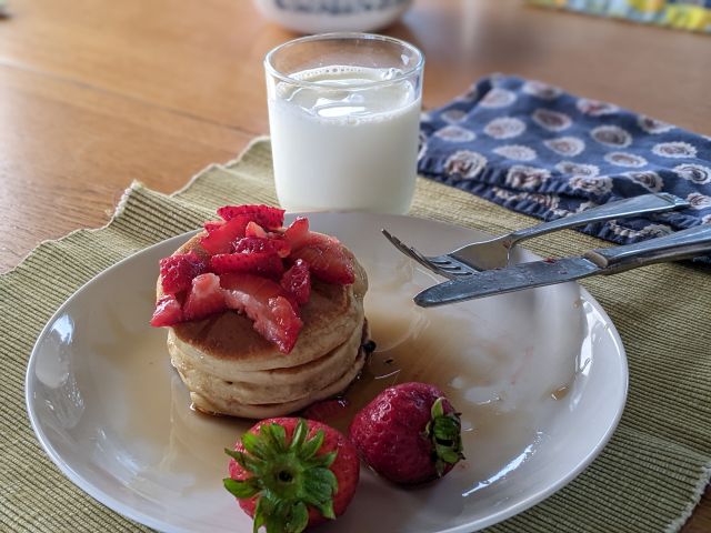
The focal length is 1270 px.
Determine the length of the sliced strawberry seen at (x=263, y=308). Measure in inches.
1.6in
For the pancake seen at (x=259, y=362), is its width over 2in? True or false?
True
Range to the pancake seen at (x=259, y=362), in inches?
20.5in
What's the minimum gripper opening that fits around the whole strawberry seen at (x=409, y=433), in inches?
1.5in
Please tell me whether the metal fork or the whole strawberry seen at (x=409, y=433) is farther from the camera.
The metal fork
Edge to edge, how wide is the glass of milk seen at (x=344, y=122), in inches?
3.0in
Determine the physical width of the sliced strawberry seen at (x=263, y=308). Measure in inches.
0.7in
